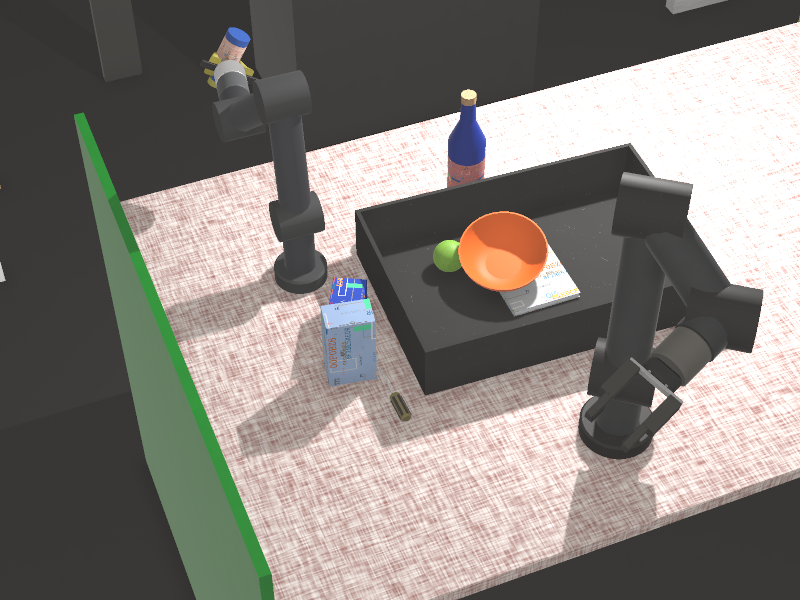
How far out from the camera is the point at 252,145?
15.083ft

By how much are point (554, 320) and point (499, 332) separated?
0.11 meters

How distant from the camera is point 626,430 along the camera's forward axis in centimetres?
263.8

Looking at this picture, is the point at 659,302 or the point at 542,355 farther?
the point at 542,355

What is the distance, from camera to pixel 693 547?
3.56m

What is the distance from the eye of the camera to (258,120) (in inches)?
109.97

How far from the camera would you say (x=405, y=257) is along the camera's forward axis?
118.37 inches

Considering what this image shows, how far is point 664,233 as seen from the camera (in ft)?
7.68

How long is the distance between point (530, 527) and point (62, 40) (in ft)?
10.00

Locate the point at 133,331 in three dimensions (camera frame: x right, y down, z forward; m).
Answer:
(-0.546, 0.064, 3.044)

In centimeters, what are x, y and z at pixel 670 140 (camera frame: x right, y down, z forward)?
(59.3, -35.0, 325.9)

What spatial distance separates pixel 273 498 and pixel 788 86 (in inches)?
62.75

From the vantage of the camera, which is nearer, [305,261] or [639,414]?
[639,414]

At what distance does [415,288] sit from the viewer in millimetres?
2946

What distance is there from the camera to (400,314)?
278.2 cm

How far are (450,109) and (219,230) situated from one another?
176.3 centimetres

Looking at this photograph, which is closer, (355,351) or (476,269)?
(355,351)
